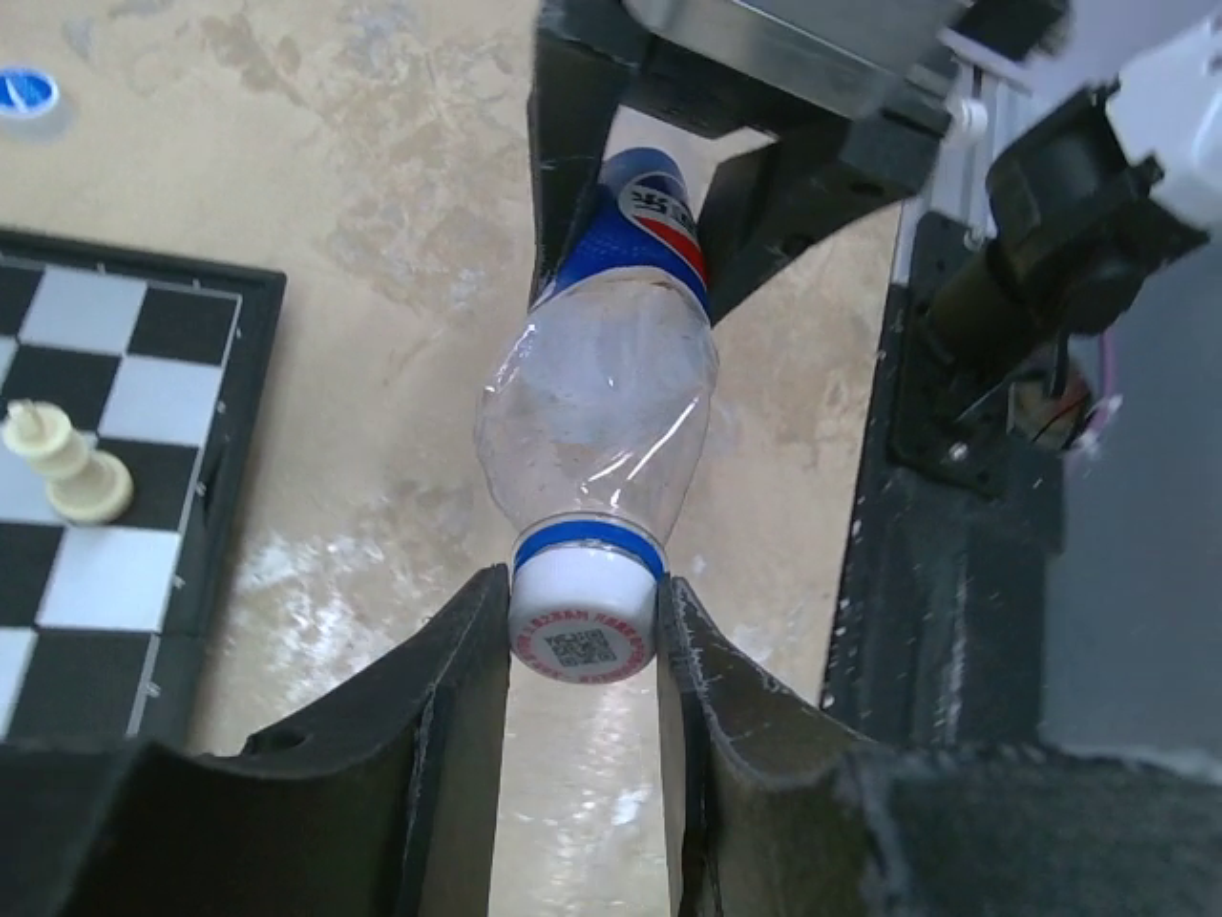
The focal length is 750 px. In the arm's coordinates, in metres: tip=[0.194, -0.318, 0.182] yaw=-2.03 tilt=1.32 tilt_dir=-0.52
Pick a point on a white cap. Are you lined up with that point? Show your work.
White cap: at (583, 597)
Spot straight below the gripper: (582, 587)
Offset right in the image ≈ -0.003 m
Offset up in the image ≈ -0.007 m
Image right, in the arm's axes = (cos(yaw), sin(yaw)) = (cos(-2.03), sin(-2.03)) = (-0.443, -0.896)
Image up, in the arm's axes = (-sin(yaw), cos(yaw)) = (0.896, -0.443)
Move = offset right × image right + offset up × image up = -0.003 × (-0.443, -0.896) + (-0.007) × (0.896, -0.443) = (-0.005, 0.006) m
New position = tip + move = (0.194, -0.318) + (-0.005, 0.006) = (0.189, -0.312) m
Length of the move = √((-0.005)² + 0.006²) = 0.008 m
Lined up (within 0.02 m)? 0.008 < 0.02, so yes
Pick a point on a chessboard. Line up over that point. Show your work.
Chessboard: at (149, 344)
Spot straight below the gripper: (582, 587)
Offset right in the image ≈ -0.152 m
Offset up in the image ≈ 0.132 m
Image right, in the arm's axes = (cos(yaw), sin(yaw)) = (cos(-2.03), sin(-2.03)) = (-0.443, -0.896)
Image up, in the arm's axes = (-sin(yaw), cos(yaw)) = (0.896, -0.443)
Move = offset right × image right + offset up × image up = -0.152 × (-0.443, -0.896) + 0.132 × (0.896, -0.443) = (0.186, 0.078) m
New position = tip + move = (0.194, -0.318) + (0.186, 0.078) = (0.380, -0.240) m
Length of the move = √(0.186² + 0.078²) = 0.202 m
Lined up before moving (within 0.02 m)? 0.202 ≥ 0.02, so no
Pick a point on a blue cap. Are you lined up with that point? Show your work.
Blue cap: at (41, 86)
Spot straight below the gripper: (582, 587)
Offset right in the image ≈ -0.231 m
Offset up in the image ≈ 0.264 m
Image right, in the arm's axes = (cos(yaw), sin(yaw)) = (cos(-2.03), sin(-2.03)) = (-0.443, -0.896)
Image up, in the arm's axes = (-sin(yaw), cos(yaw)) = (0.896, -0.443)
Move = offset right × image right + offset up × image up = -0.231 × (-0.443, -0.896) + 0.264 × (0.896, -0.443) = (0.339, 0.090) m
New position = tip + move = (0.194, -0.318) + (0.339, 0.090) = (0.533, -0.228) m
Length of the move = √(0.339² + 0.090²) = 0.351 m
Lined up (within 0.02 m)? 0.351 ≥ 0.02, so no
